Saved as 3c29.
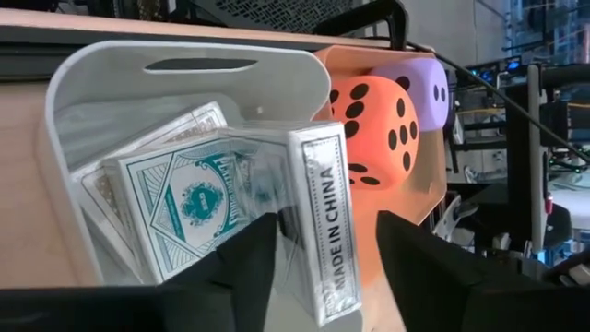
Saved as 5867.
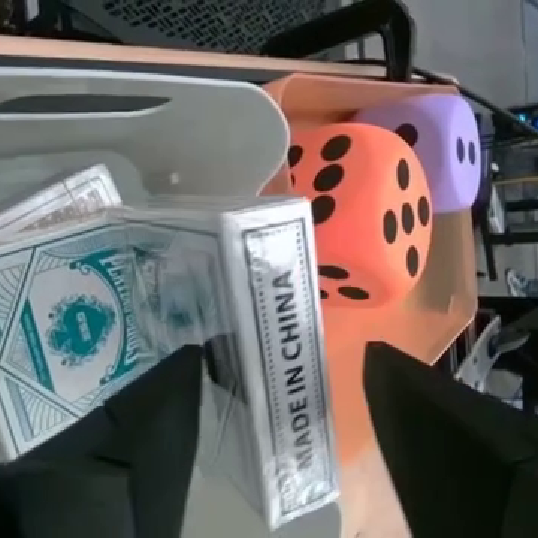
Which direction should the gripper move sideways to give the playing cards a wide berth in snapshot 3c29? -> right
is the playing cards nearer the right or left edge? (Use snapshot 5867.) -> left
